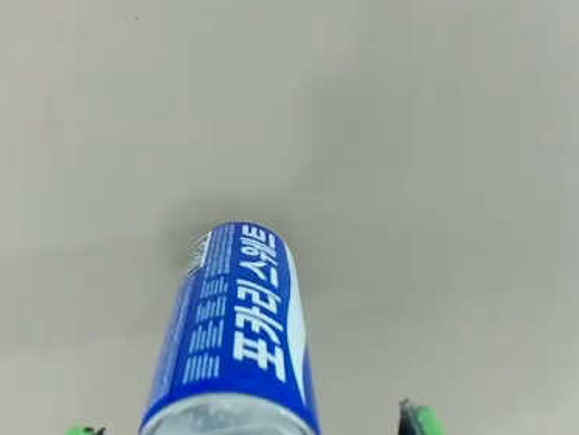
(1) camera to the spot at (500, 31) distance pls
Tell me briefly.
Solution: 235mm.
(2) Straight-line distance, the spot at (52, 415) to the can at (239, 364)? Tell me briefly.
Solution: Around 207mm.
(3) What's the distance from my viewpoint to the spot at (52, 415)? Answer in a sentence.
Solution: It's about 286mm away.
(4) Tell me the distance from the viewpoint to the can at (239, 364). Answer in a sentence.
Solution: It's roughly 138mm from the lens.
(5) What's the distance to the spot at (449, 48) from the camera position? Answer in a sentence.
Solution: The camera is 237mm from the spot at (449, 48).
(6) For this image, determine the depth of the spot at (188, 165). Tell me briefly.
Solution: 247mm, roughly.
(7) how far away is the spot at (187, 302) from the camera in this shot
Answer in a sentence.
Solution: It's roughly 180mm from the lens.
